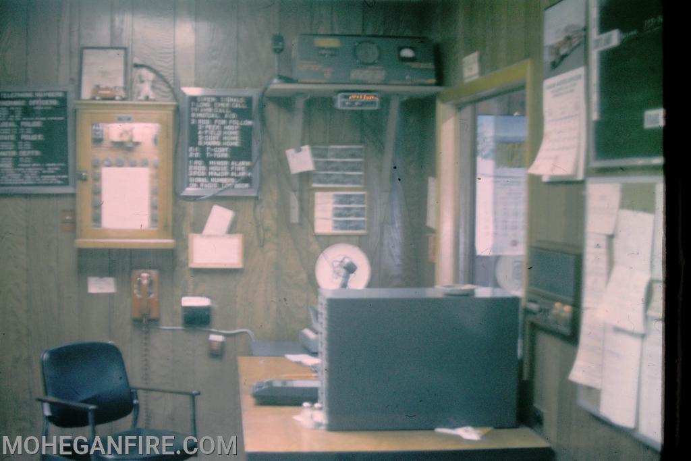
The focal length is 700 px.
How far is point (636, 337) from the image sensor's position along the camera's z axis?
5.34 ft

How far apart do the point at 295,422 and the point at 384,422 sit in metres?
0.30

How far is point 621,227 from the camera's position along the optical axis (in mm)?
1694

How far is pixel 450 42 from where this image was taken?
3129 mm

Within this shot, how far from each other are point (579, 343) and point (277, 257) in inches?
74.9

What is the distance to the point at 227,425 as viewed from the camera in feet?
11.5

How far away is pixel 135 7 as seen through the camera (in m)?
3.39

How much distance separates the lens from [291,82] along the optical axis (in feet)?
10.7

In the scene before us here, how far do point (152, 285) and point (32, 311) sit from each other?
60 cm

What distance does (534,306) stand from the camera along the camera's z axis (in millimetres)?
2188

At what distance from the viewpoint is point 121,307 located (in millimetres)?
3439

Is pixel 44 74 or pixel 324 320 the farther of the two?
pixel 44 74

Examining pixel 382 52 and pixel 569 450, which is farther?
pixel 382 52

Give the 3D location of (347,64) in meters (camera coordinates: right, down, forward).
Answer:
(0.01, -0.76, 3.19)

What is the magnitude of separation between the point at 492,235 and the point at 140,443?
1.80 metres

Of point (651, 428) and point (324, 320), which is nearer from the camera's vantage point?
point (651, 428)

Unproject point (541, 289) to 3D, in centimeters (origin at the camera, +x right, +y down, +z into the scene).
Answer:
(60, 18, 213)

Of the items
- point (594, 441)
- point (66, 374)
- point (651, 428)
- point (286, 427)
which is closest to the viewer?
point (651, 428)

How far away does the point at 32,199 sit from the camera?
3387mm

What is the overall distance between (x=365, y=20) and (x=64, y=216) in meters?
1.77

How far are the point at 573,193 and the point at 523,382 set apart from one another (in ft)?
2.26

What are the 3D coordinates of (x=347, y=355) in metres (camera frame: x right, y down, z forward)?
(0.01, 0.38, 2.12)

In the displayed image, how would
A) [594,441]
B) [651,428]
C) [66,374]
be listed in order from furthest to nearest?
[66,374] > [594,441] > [651,428]
